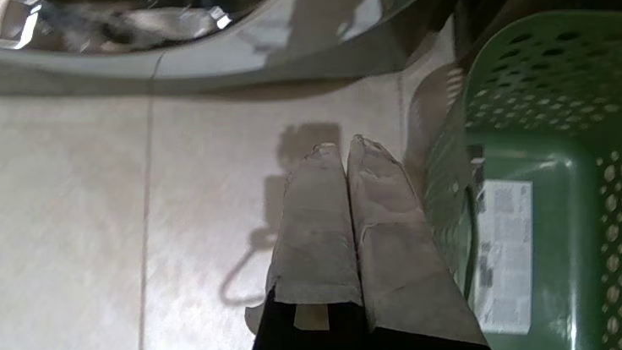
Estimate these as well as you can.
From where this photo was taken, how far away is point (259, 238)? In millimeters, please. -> About 725 mm.
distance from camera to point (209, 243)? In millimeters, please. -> Around 724 mm.
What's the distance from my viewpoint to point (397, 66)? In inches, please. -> Maybe 28 in.
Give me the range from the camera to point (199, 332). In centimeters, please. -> That's 71 cm.
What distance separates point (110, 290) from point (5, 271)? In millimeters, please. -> Close to 147 mm.
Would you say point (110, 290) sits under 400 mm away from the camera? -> No
